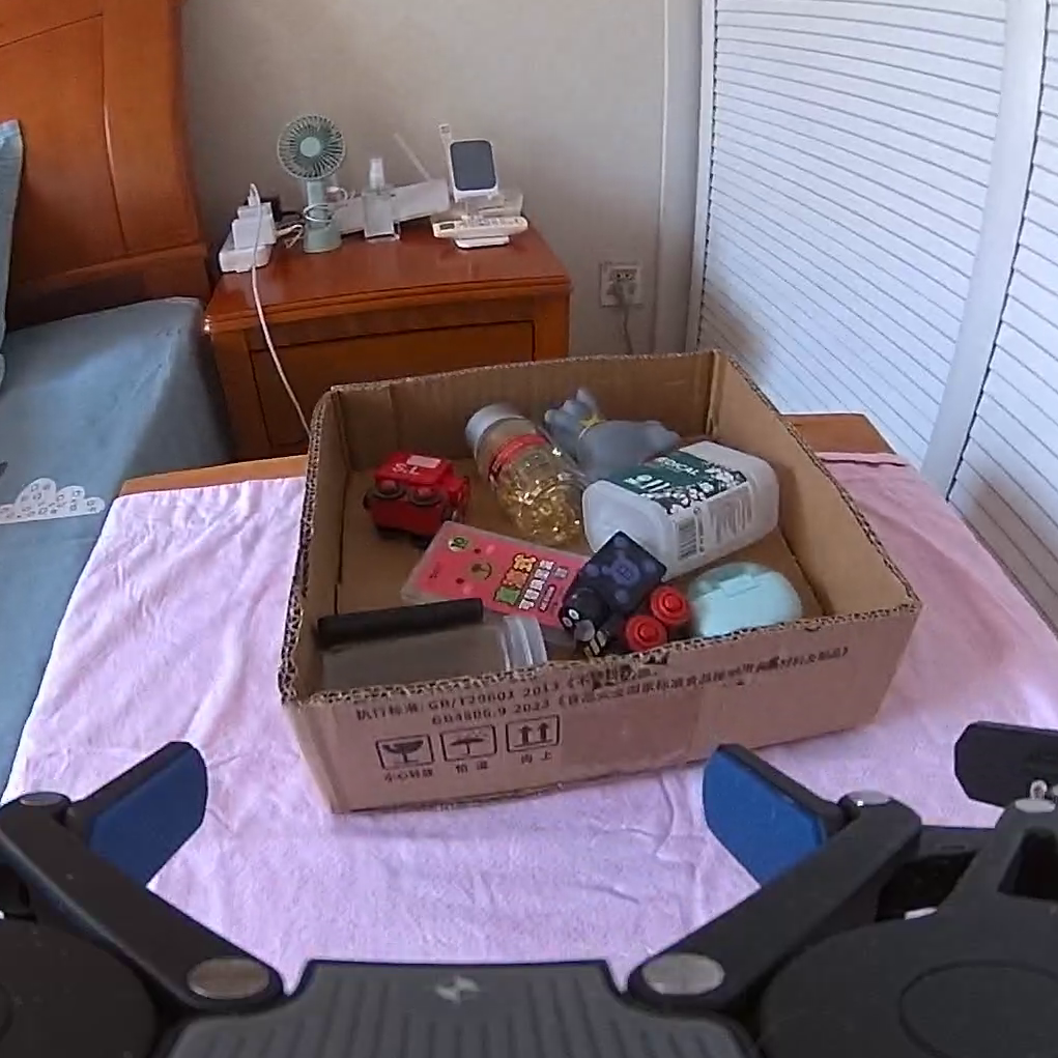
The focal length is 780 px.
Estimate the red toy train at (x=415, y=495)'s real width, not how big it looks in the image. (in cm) approx. 5.3 centimetres
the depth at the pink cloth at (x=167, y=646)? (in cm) approx. 39.8 centimetres
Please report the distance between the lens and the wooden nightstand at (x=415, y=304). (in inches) approx. 37.1 inches
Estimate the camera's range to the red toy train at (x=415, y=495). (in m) approx. 0.412 metres
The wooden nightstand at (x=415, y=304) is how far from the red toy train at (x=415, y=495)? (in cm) approx. 60.7 centimetres
